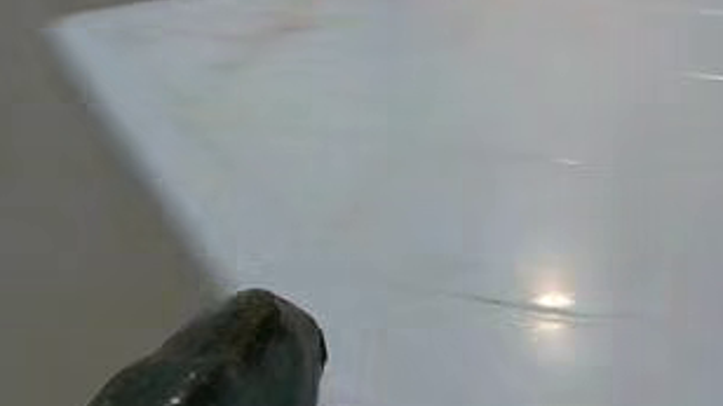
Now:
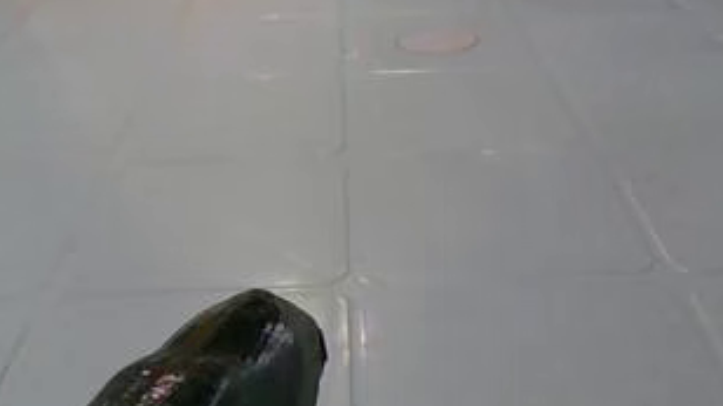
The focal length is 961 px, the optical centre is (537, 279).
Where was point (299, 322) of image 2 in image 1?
on the gripper
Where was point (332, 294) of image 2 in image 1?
out of view
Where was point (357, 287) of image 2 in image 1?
out of view
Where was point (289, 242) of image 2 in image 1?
out of view
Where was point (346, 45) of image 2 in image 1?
out of view
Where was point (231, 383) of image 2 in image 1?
on the gripper
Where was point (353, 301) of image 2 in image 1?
out of view
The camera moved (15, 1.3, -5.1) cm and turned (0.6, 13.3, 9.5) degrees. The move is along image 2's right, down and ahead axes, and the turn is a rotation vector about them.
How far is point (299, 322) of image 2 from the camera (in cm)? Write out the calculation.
In image 1: it moves with the camera, so can't triangulate
Depth by eye ≈ 10.0 cm
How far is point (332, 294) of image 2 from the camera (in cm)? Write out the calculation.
In image 1: out of view, so can't triangulate
Depth by eye ≈ 33.7 cm
